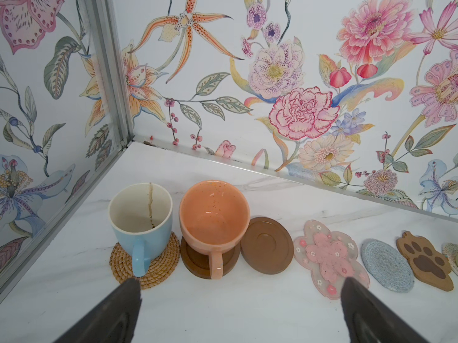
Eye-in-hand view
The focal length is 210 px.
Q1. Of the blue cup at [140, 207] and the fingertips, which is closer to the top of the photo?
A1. The blue cup at [140, 207]

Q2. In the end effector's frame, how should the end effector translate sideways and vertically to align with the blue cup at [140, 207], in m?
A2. Left 0.161 m, down 0.113 m

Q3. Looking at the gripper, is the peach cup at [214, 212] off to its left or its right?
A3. Left

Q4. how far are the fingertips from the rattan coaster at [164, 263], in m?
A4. Approximately 0.297 m

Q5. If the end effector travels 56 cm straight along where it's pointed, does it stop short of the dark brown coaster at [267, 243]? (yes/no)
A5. No

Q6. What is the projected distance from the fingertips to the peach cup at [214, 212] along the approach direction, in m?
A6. Approximately 0.275 m

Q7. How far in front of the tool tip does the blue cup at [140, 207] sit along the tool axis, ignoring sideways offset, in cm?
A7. Approximately 22.1 cm

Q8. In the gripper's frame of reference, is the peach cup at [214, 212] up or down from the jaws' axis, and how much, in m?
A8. Down 0.164 m

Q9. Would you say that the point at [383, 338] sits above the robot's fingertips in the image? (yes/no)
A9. No

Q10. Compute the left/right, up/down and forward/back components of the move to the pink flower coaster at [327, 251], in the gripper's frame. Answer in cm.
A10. Right 18.5 cm, down 24.4 cm, forward 25.5 cm

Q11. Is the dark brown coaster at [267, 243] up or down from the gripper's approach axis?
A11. Down

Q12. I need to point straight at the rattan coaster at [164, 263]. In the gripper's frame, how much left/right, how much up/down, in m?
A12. Left 0.124 m, down 0.194 m

